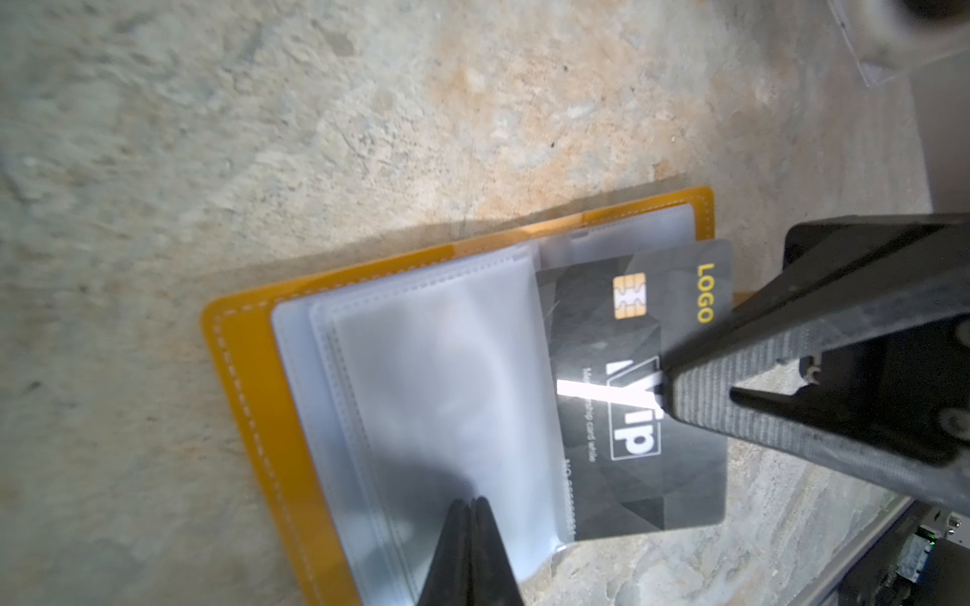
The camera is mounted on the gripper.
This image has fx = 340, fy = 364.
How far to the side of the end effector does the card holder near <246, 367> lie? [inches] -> 1.9 inches left, more or less.
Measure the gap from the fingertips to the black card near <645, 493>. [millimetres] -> 57 millimetres away.
